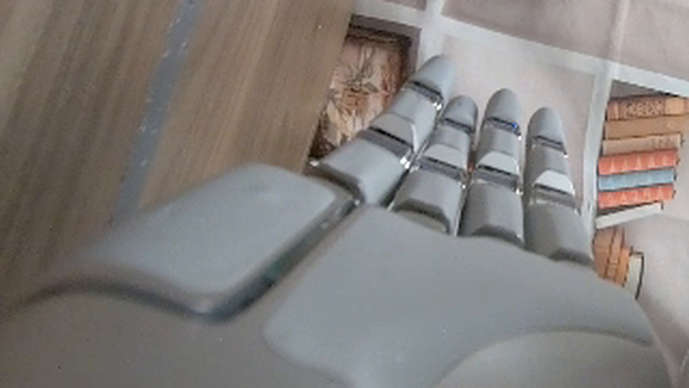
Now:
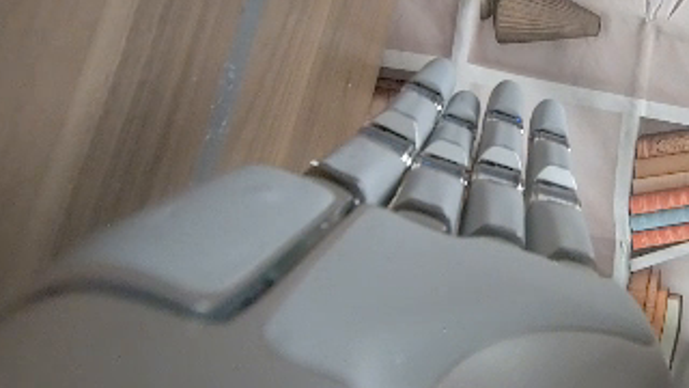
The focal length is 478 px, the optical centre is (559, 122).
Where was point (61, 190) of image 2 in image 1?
[8, 84]
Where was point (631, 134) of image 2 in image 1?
[603, 96]
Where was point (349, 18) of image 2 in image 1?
out of view
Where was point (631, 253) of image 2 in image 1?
[597, 212]
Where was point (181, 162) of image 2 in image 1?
[138, 77]
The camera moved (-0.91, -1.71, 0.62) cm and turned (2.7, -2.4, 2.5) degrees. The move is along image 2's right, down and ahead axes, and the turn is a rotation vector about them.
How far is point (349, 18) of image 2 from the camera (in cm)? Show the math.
Same point in image 1: out of view, so can't triangulate
Depth by eye ≈ 38.1 cm
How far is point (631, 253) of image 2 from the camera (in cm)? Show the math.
Same point in image 1: (597, 212)
Lens distortion: small, but non-square pixels can throw off triangulation
Depth by eye ≈ 53.5 cm
